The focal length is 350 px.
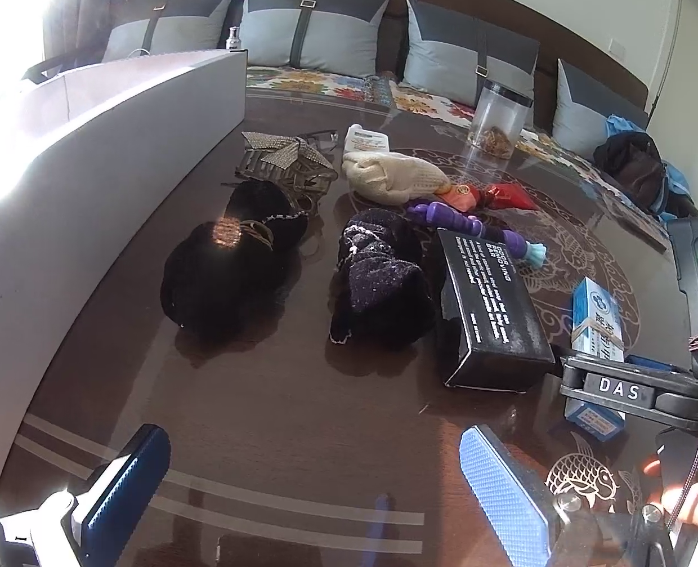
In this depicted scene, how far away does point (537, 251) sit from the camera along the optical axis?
266 mm

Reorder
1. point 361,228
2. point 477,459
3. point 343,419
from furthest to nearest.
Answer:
1. point 361,228
2. point 343,419
3. point 477,459

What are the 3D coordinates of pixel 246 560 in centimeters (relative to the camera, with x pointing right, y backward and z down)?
(-3.7, -9.8, 10.6)

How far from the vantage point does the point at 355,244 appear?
0.650 ft

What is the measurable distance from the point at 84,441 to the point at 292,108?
50.0cm

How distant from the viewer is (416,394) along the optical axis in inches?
6.72

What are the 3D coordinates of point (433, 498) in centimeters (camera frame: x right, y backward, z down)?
(4.1, -13.2, 9.5)

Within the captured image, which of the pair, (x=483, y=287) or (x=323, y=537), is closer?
(x=323, y=537)

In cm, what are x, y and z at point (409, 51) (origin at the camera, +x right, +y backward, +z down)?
(25.2, -110.3, -89.3)

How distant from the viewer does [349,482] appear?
131 mm

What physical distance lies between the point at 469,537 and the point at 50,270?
9.54 inches

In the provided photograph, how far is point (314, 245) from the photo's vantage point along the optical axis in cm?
24.0

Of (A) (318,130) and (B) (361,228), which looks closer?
(B) (361,228)

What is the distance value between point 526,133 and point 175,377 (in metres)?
1.378

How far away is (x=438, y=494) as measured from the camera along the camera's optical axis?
0.438 feet

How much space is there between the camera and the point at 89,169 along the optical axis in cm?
14.6

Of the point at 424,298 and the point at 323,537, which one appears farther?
the point at 424,298

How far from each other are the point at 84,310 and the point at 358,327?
16.3 cm

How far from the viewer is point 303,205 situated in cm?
25.7

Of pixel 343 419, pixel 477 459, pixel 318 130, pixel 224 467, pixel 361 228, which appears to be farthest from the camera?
pixel 318 130

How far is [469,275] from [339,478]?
13.0cm

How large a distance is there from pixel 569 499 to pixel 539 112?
5.317ft

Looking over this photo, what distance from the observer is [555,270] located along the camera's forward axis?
0.294 m
